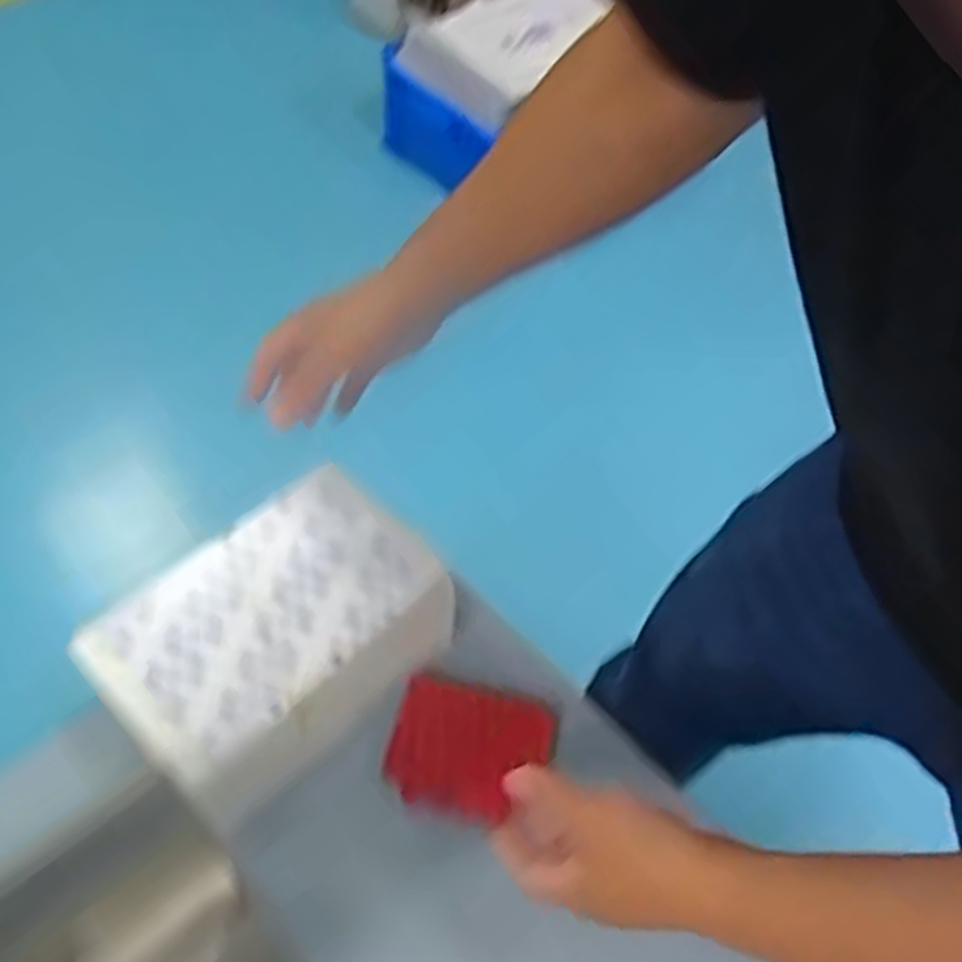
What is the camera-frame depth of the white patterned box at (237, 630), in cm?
67.6
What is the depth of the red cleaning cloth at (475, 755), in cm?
69.7
